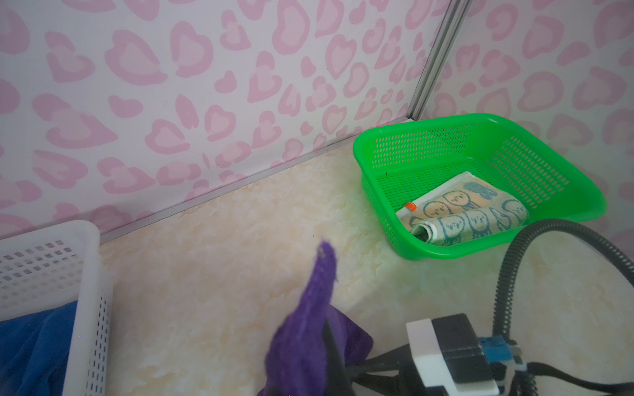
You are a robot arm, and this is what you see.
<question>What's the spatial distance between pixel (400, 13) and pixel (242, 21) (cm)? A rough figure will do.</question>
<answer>33 cm</answer>
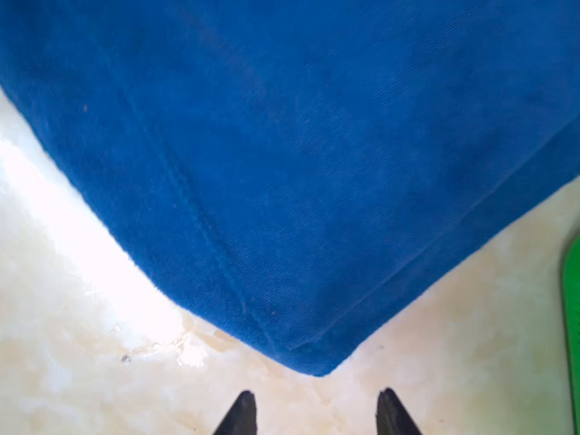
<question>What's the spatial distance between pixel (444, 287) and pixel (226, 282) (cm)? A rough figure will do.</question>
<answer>13 cm</answer>
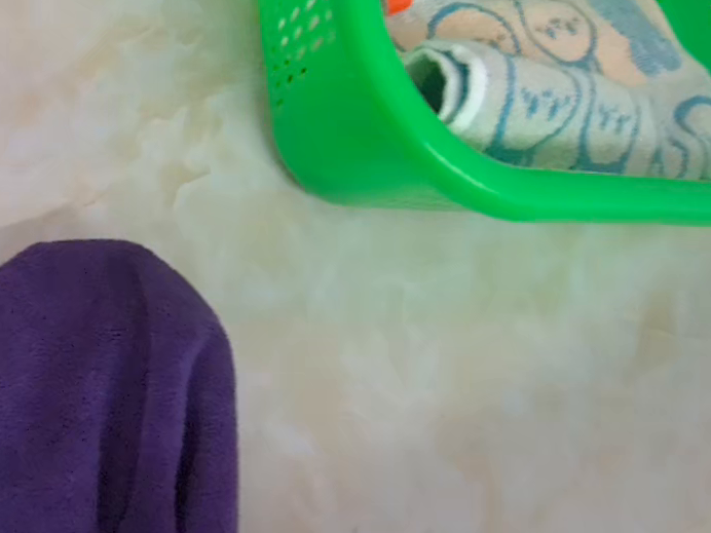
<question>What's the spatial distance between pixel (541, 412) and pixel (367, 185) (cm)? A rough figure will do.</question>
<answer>16 cm</answer>
